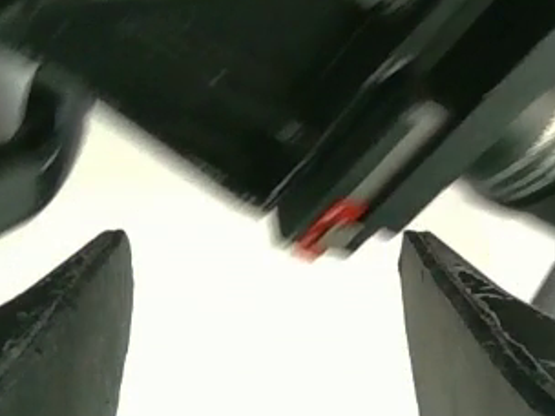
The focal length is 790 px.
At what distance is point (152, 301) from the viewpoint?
0.925 ft

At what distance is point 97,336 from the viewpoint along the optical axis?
0.119 metres

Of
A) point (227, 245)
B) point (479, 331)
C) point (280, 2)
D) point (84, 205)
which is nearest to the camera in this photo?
point (479, 331)

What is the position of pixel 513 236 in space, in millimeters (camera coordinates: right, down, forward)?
(184, 21, 616)

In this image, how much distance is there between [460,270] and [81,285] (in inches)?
2.21

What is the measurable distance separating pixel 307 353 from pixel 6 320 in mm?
269

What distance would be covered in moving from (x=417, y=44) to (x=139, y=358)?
16.1 centimetres

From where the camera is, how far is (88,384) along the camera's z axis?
0.375 ft

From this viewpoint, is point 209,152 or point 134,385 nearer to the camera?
point 209,152

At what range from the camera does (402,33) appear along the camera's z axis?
16.1 centimetres

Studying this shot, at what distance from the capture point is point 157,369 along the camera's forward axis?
0.281 m

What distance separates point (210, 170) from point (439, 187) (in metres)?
0.052

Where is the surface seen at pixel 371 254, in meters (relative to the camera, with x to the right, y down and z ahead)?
(0.050, 0.024, 0.420)

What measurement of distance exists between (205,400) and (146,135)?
150mm

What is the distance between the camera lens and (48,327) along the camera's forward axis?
0.319 ft

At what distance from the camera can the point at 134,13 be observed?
6.42 inches

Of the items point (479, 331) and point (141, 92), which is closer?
point (479, 331)

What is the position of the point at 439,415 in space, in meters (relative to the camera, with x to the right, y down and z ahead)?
(0.024, 0.030, 0.117)

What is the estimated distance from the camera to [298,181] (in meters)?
0.181

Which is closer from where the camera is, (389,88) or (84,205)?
(389,88)

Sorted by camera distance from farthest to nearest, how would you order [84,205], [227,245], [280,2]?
1. [227,245]
2. [84,205]
3. [280,2]

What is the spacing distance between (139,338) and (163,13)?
0.468 feet

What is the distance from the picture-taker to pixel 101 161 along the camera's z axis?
0.878 feet
